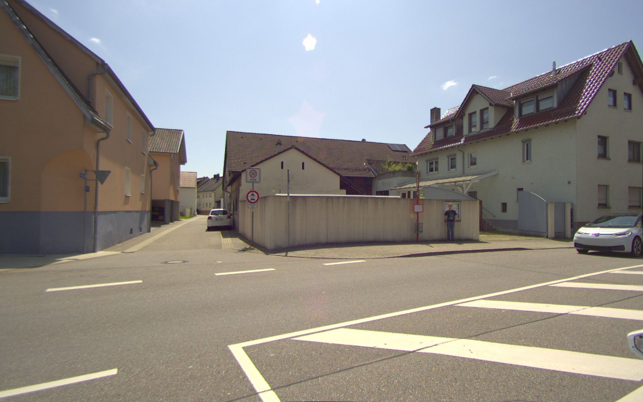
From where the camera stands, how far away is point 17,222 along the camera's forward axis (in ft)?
36.0

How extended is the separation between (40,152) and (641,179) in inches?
1301

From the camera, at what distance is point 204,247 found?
1359 centimetres

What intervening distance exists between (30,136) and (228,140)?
958 inches

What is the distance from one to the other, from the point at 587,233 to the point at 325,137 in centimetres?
3139

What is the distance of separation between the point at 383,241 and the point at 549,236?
1099 centimetres

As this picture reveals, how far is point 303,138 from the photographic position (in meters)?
39.5

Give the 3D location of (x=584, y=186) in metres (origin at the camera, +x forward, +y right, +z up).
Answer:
(19.92, 15.75, 1.00)

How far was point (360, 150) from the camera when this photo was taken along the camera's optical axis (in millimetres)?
39247

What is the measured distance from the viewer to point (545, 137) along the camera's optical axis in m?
21.0

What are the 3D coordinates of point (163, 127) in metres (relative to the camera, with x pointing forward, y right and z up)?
(36.62, -17.81, 8.08)

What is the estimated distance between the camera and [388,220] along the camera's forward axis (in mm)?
14821

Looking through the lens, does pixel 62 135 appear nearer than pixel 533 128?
Yes

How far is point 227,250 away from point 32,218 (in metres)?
6.46

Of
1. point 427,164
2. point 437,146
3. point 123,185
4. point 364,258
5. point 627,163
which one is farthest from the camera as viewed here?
point 427,164

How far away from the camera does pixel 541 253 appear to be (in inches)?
449

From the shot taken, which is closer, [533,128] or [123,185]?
[123,185]

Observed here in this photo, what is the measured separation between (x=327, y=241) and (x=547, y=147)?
16498mm

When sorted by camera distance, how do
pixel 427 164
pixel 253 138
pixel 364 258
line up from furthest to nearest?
pixel 253 138
pixel 427 164
pixel 364 258

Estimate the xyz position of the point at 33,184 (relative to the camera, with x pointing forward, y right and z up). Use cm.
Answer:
(1114, -982, 61)

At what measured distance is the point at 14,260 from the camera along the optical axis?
373 inches

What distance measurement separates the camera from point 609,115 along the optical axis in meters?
21.0

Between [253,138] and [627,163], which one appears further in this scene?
[253,138]
